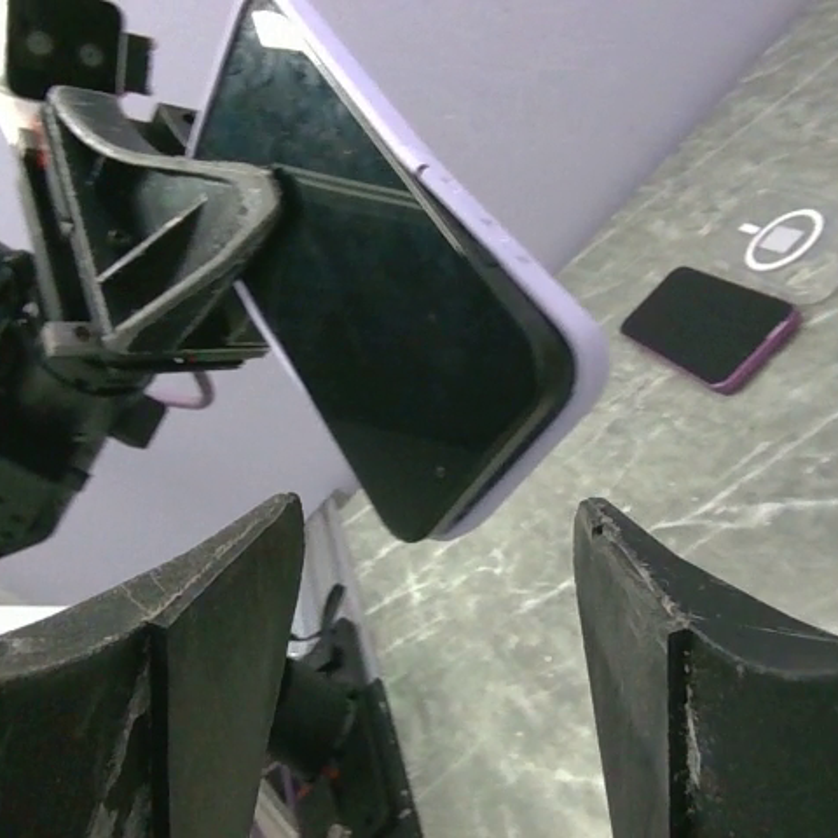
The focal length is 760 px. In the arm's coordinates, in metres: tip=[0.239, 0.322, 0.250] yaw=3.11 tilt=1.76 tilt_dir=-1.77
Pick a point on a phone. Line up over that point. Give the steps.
Phone: at (442, 348)
Spot straight below the gripper: right of the picture
Gap right in the picture: about 0.009 m (measured parallel to the ground, though from here the point appears left of the landing spot)
Gap up in the picture: about 0.039 m
Picture right, in the arm's axes = (cos(yaw), sin(yaw)) = (cos(3.11), sin(3.11)) = (-1.000, 0.032)
Picture up, in the arm's axes = (-sin(yaw), cos(yaw)) = (-0.032, -1.000)
Move = gap right * picture right + gap up * picture up = 0.009 * (-1.000, 0.032) + 0.039 * (-0.032, -1.000) = (-0.010, -0.039) m
New position = tip + move = (0.239, 0.322) + (-0.010, -0.039) = (0.229, 0.283) m
Length of the move = sqrt((-0.010)^2 + (-0.039)^2) = 0.040 m
Lined up to begin with (within 0.02 m)? 0.040 >= 0.02, so no
